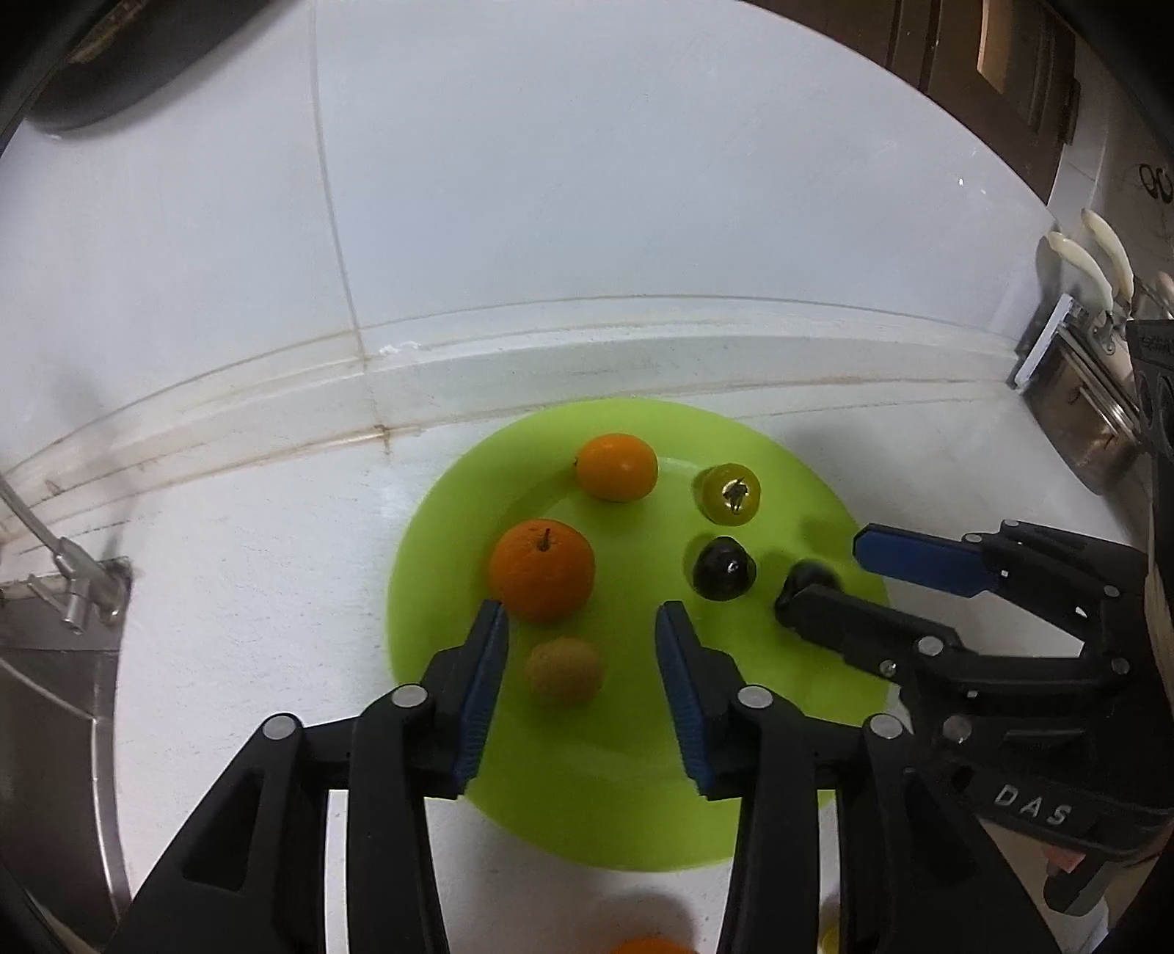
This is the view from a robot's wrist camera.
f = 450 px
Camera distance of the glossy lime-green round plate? 12.6 centimetres
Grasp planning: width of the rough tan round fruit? 2.8 centimetres
